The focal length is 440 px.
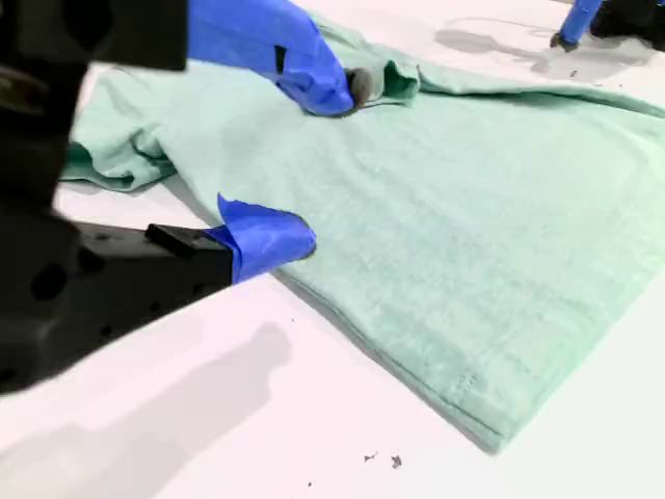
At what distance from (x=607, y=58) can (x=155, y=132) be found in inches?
12.97

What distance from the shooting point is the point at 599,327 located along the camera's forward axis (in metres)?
0.150

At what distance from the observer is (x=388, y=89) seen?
10.73 inches

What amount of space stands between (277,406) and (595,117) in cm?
24.2

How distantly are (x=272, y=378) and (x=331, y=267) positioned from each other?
4.8 cm

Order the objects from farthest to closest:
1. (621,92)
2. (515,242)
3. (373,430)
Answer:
1. (621,92)
2. (515,242)
3. (373,430)

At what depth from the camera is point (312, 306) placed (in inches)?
5.96

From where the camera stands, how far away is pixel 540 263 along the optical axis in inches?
6.72

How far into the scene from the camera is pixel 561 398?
0.430 feet

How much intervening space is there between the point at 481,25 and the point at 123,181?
0.344 metres

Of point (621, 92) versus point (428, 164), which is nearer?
point (428, 164)

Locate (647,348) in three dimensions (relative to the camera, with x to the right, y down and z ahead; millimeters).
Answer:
(93, 38, 146)

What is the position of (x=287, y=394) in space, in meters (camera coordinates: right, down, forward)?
(-0.019, 0.048, 0.128)

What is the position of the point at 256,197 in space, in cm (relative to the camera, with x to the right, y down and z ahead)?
(-4.3, -2.1, 19.3)

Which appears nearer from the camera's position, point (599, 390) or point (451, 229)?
point (599, 390)

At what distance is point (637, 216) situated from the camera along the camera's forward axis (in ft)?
0.642

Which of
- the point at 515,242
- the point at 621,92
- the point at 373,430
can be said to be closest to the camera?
the point at 373,430

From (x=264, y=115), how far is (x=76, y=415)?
17.4cm

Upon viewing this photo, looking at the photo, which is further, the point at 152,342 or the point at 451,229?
the point at 451,229

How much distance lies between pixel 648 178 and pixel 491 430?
16.6 cm

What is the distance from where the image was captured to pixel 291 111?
0.805ft

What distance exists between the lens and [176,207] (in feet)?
0.620

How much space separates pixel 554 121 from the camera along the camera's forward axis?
0.255m
